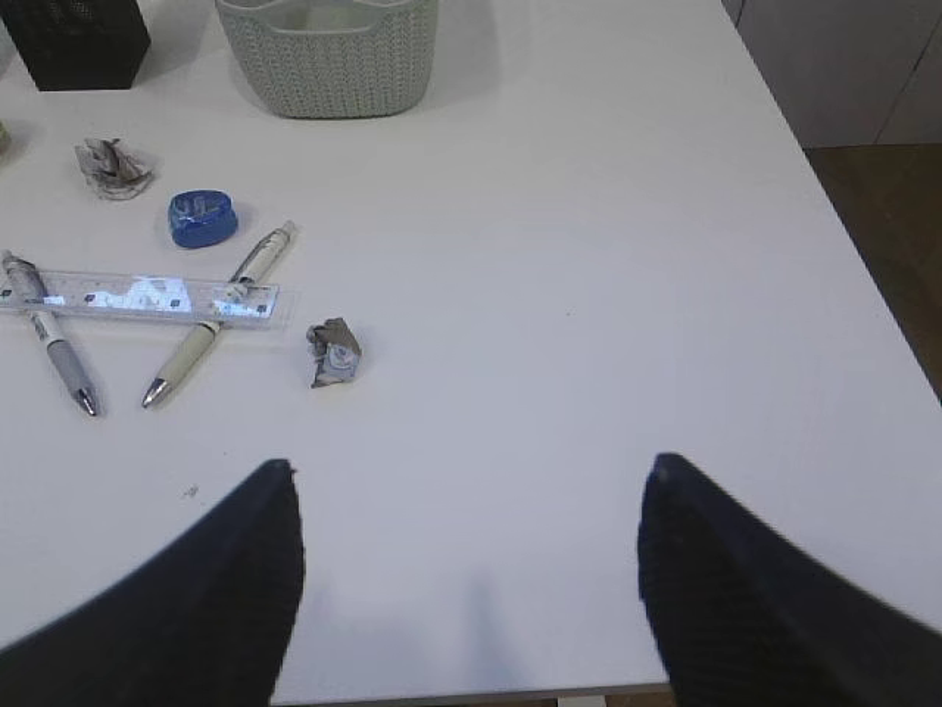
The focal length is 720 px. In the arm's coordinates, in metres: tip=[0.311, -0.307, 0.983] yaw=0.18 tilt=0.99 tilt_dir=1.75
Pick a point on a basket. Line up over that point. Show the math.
Basket: at (315, 58)
Where the gripper would land: (461, 665)
Error right in the picture ≈ -0.095 m
Error up in the picture ≈ 0.376 m
Picture right, in the arm's axes = (cos(yaw), sin(yaw)) = (cos(0.18), sin(0.18)) = (0.984, 0.179)
Picture up, in the arm's axes = (-sin(yaw), cos(yaw)) = (-0.179, 0.984)
Move = error right × picture right + error up × picture up = -0.095 × (0.984, 0.179) + 0.376 × (-0.179, 0.984) = (-0.161, 0.353) m
Goal = tip + move = (0.311, -0.307) + (-0.161, 0.353) = (0.150, 0.046) m
Distance to move = √((-0.161)² + 0.353²) = 0.388 m
Lined up to begin with (within 0.02 m)? 0.388 ≥ 0.02, so no
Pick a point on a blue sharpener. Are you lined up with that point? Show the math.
Blue sharpener: at (200, 214)
Where the gripper would land: (461, 665)
Error right in the picture ≈ -0.159 m
Error up in the picture ≈ 0.261 m
Picture right, in the arm's axes = (cos(yaw), sin(yaw)) = (cos(0.18), sin(0.18)) = (0.984, 0.179)
Picture up, in the arm's axes = (-sin(yaw), cos(yaw)) = (-0.179, 0.984)
Move = error right × picture right + error up × picture up = -0.159 × (0.984, 0.179) + 0.261 × (-0.179, 0.984) = (-0.203, 0.228) m
Goal = tip + move = (0.311, -0.307) + (-0.203, 0.228) = (0.108, -0.079) m
Distance to move = √((-0.203)² + 0.228²) = 0.305 m
Lined up (within 0.02 m)? 0.305 ≥ 0.02, so no
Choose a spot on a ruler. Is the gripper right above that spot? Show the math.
Ruler: at (152, 298)
Where the gripper would land: (461, 665)
Error right in the picture ≈ -0.175 m
Error up in the picture ≈ 0.196 m
Picture right, in the arm's axes = (cos(yaw), sin(yaw)) = (cos(0.18), sin(0.18)) = (0.984, 0.179)
Picture up, in the arm's axes = (-sin(yaw), cos(yaw)) = (-0.179, 0.984)
Move = error right × picture right + error up × picture up = -0.175 × (0.984, 0.179) + 0.196 × (-0.179, 0.984) = (-0.207, 0.162) m
Goal = tip + move = (0.311, -0.307) + (-0.207, 0.162) = (0.104, -0.145) m
Distance to move = √((-0.207)² + 0.162²) = 0.263 m
Lined up (within 0.02 m)? 0.263 ≥ 0.02, so no
